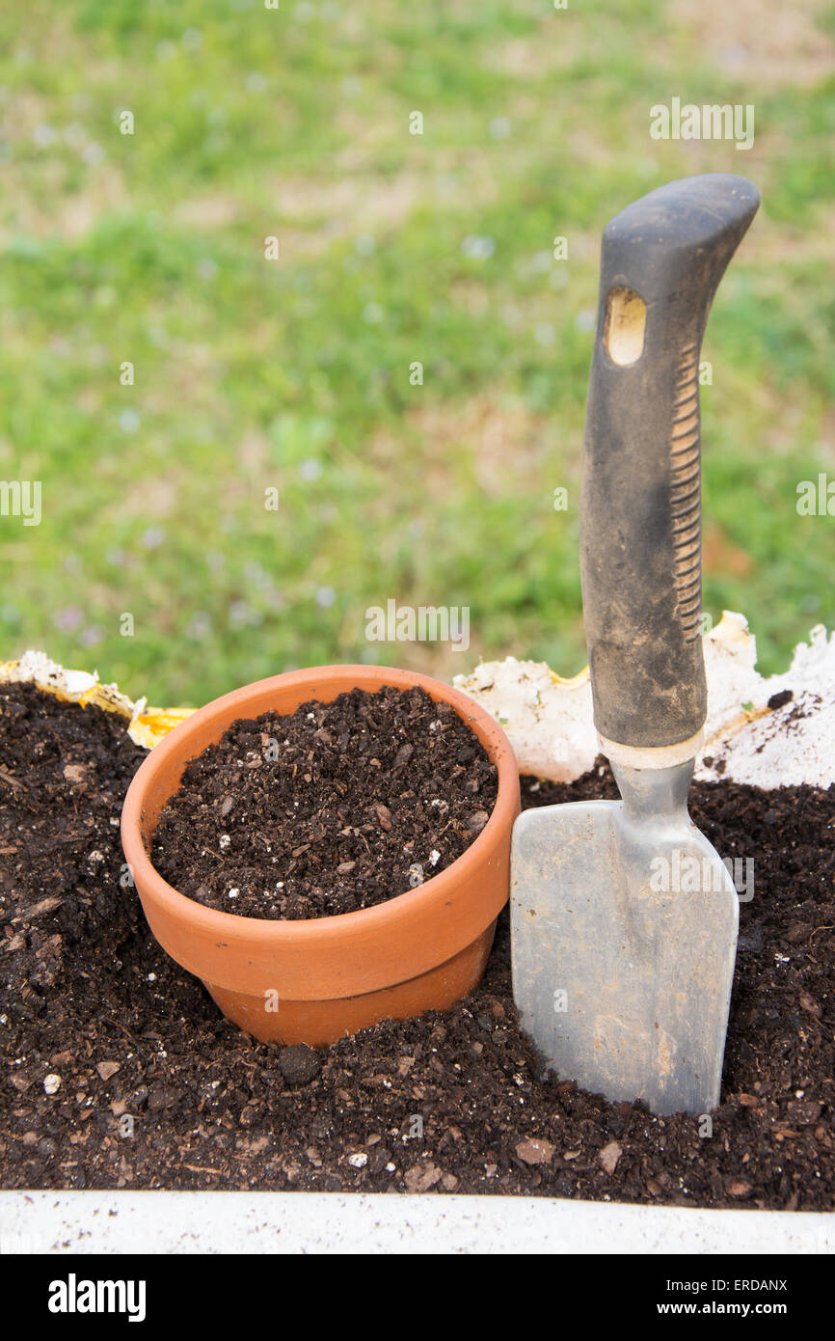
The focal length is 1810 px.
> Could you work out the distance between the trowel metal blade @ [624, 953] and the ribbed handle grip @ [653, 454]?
Roughly 13.8 centimetres.
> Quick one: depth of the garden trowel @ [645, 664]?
Roughly 41.3 centimetres.
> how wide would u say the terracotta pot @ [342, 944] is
Roughly 9.9 centimetres.
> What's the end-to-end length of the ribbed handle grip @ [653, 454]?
Roughly 12.2 centimetres.
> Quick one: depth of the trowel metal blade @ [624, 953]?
Roughly 46.0 centimetres.
